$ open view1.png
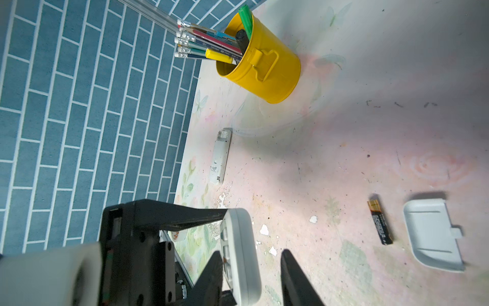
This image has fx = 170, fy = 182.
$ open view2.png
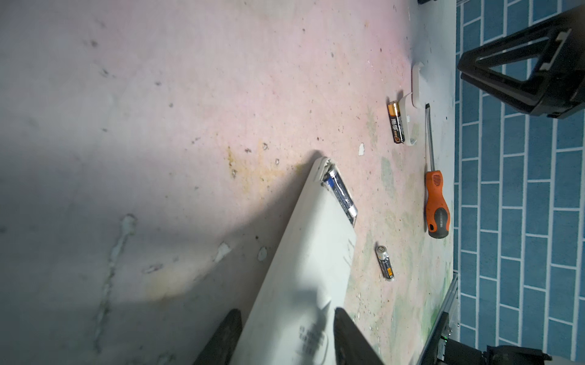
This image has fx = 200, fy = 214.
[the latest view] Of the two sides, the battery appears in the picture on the right.
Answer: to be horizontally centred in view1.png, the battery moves left.
